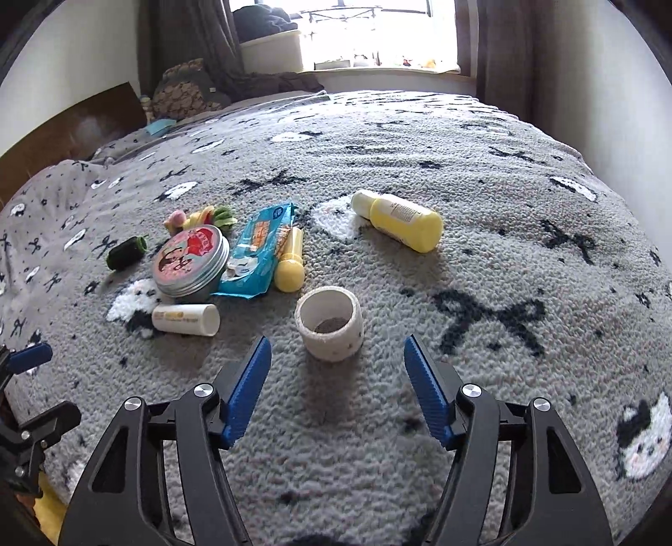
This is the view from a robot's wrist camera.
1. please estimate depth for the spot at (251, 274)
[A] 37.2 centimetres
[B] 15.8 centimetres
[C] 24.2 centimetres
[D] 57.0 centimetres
[B] 15.8 centimetres
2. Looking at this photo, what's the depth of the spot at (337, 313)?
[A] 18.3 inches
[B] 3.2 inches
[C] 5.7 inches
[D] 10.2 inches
[C] 5.7 inches
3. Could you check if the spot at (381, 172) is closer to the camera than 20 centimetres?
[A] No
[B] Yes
[A] No
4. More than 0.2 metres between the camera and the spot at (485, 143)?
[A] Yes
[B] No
[A] Yes
